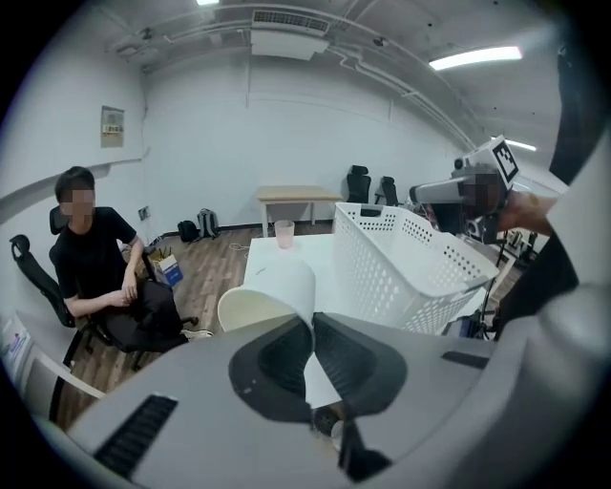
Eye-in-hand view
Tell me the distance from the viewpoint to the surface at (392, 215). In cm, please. Around 44.4cm.
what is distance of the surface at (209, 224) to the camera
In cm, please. Around 209.4cm.
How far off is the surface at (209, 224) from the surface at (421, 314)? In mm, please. Around 2667mm.
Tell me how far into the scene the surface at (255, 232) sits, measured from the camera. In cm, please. Around 241.4cm.
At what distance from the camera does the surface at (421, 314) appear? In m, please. Around 0.139m.
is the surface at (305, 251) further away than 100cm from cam No.
